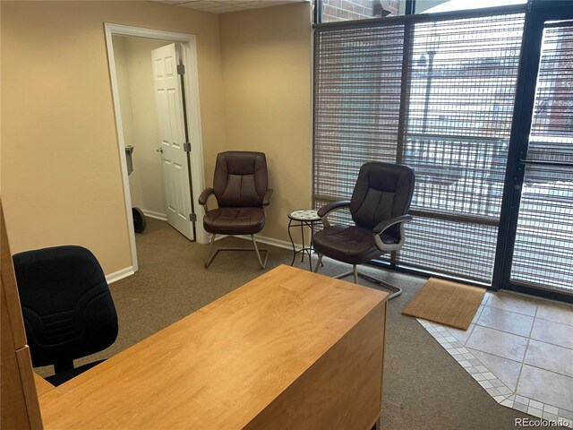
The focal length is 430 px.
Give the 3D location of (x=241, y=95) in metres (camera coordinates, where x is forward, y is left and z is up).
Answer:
(4.61, 0.48, 1.28)

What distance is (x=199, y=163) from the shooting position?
15.1ft

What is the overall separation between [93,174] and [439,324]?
2.97 m

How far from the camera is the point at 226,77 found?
467 centimetres

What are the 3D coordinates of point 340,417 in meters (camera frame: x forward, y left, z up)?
(1.68, -0.21, -0.79)

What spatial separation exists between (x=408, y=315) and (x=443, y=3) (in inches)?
95.0

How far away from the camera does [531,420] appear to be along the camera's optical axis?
7.11 feet

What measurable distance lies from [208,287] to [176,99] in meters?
2.06

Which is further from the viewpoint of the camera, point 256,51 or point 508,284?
point 256,51

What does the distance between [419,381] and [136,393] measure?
175cm

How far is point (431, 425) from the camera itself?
2143 mm

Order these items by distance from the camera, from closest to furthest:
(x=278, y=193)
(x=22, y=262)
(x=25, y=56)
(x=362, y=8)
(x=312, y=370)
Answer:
(x=312, y=370) < (x=22, y=262) < (x=25, y=56) < (x=362, y=8) < (x=278, y=193)

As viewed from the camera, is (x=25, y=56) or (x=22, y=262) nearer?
(x=22, y=262)

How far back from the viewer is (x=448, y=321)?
3.09m

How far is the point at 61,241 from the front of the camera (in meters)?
3.47

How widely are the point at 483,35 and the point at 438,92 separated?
50 centimetres

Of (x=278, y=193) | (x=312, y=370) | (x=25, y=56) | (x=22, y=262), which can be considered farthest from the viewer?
(x=278, y=193)

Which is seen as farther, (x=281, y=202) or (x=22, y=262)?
(x=281, y=202)

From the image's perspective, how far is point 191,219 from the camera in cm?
484

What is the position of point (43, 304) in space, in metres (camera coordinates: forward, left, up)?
(1.76, 1.00, -0.36)

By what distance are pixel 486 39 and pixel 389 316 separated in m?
2.18

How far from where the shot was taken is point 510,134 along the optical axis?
3.24m

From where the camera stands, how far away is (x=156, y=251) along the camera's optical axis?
459 cm
